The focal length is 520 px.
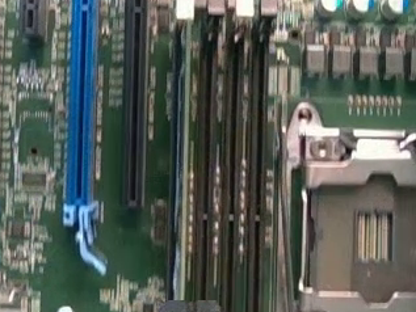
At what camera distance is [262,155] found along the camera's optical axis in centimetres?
20.8

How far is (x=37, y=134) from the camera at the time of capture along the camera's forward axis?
0.201 metres

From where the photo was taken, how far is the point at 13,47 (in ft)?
0.653

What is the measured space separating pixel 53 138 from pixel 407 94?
0.144m

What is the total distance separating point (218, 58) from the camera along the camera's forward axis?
204mm

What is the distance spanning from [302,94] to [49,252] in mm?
119

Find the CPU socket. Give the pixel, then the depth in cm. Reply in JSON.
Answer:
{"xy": [375, 236], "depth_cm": 21.3}

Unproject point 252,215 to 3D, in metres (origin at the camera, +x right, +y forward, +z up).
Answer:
(0.017, 0.208, -0.023)

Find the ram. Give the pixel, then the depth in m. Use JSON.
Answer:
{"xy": [179, 152], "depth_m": 0.203}

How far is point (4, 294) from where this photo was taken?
20.3cm

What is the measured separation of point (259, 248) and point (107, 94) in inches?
3.39

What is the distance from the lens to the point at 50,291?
205mm

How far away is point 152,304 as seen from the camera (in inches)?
8.23

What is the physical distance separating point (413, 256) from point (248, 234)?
6.6 cm

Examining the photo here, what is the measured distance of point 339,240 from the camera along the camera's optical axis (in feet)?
0.693

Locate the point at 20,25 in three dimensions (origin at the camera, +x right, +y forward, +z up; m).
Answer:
(-0.074, 0.195, 0.052)
